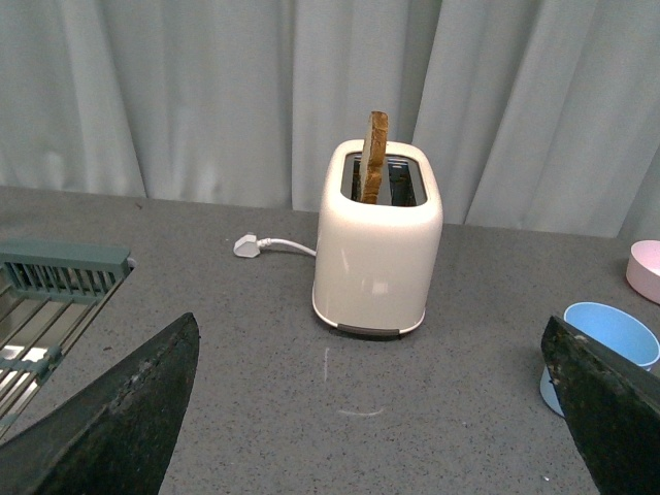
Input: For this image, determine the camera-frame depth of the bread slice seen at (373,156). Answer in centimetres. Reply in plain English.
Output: Depth: 39.3 cm.
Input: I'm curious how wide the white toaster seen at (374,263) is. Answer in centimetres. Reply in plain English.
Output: Looks like 12.5 cm.
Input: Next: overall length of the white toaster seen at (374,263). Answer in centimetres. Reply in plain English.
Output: About 24.2 cm.
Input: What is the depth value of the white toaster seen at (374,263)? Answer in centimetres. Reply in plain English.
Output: Somewhere near 41.9 cm.
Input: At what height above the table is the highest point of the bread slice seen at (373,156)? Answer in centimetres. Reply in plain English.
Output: It reaches 23.7 cm.
